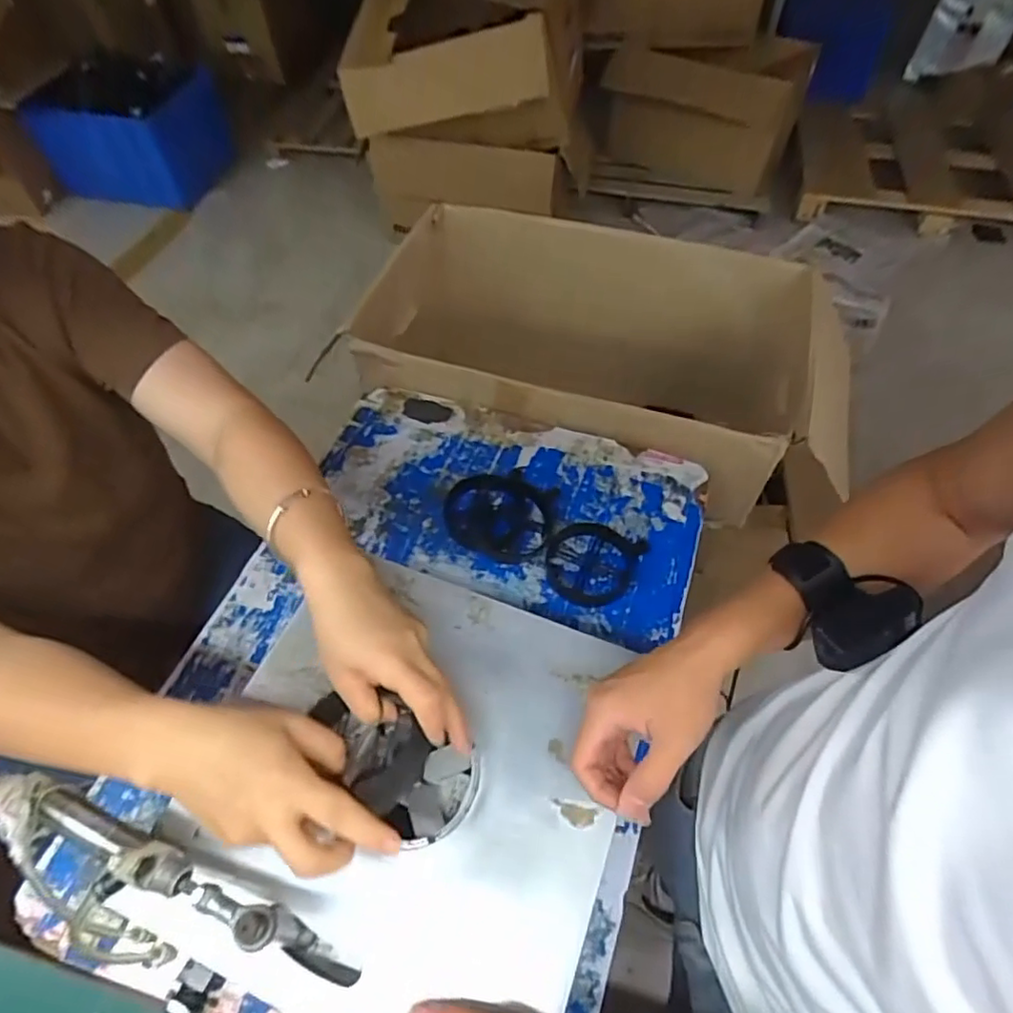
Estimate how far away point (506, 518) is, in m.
0.726
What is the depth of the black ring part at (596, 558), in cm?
70.8
